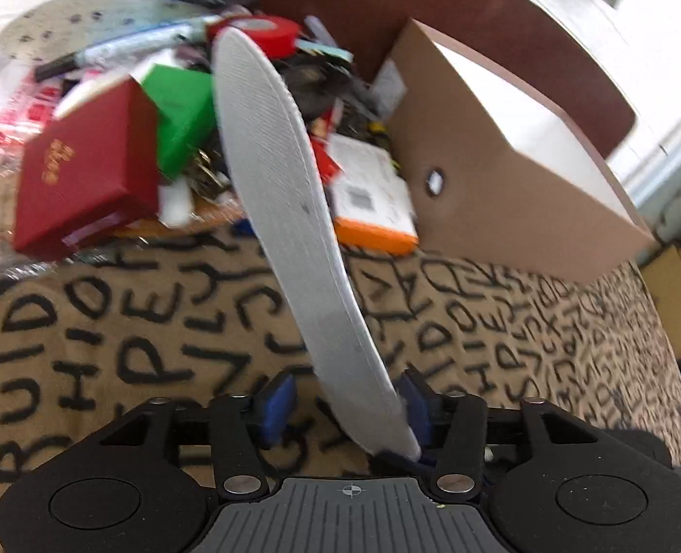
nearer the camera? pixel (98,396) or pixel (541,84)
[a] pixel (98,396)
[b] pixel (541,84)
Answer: [a] pixel (98,396)
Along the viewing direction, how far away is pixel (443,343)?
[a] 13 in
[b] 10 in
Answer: [b] 10 in
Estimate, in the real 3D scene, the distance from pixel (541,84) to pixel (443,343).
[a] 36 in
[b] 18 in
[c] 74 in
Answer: [b] 18 in
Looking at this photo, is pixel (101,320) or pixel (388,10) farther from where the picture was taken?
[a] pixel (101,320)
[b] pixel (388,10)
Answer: [b] pixel (388,10)
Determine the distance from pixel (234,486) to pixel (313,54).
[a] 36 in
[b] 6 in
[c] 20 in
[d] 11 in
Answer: [d] 11 in
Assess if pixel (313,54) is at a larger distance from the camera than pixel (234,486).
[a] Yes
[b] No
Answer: [a] Yes
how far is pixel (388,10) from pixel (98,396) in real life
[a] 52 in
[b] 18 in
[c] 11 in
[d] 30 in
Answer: [b] 18 in
